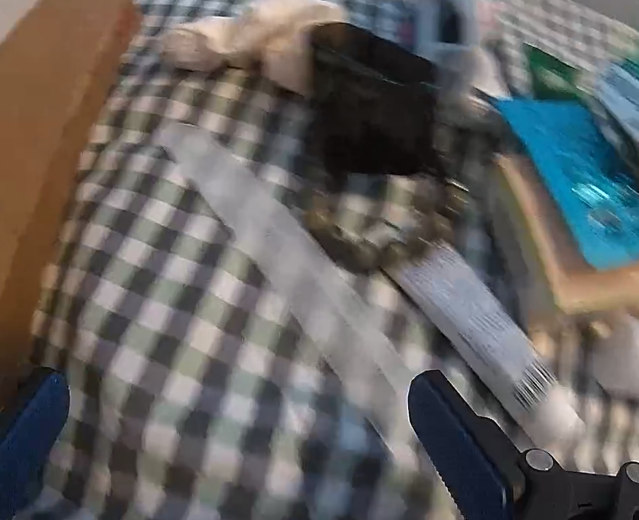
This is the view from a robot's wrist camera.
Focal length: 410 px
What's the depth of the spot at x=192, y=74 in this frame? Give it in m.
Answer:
It's 0.19 m away.
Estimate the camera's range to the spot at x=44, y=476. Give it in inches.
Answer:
Looks like 4 in.
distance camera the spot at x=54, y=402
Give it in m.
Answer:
The spot at x=54, y=402 sits about 0.09 m away.
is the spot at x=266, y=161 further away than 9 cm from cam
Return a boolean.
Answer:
true
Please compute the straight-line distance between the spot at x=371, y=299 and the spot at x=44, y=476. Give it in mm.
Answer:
134 mm or so.
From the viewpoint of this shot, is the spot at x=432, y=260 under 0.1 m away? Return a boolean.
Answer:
false
